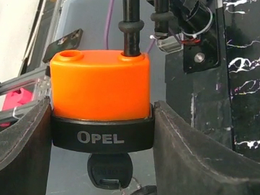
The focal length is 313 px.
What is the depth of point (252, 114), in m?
0.466
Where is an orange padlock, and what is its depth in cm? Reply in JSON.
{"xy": [101, 85], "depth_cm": 12.7}
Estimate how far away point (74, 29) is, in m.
0.933
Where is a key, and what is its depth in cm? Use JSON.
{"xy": [110, 170], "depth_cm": 14.5}
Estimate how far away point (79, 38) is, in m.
0.877
